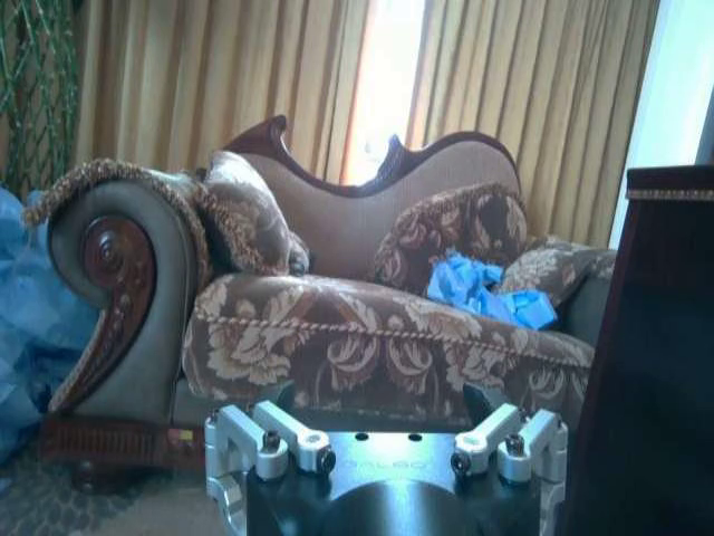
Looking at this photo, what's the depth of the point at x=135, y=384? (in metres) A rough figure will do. about 0.86 m
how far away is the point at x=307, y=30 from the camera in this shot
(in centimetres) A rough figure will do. about 227 cm
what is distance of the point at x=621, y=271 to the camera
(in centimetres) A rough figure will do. about 73 cm
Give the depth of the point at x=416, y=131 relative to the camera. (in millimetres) about 2523 mm
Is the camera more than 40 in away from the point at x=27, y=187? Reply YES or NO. YES
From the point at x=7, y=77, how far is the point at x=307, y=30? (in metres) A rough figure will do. about 1.49 m
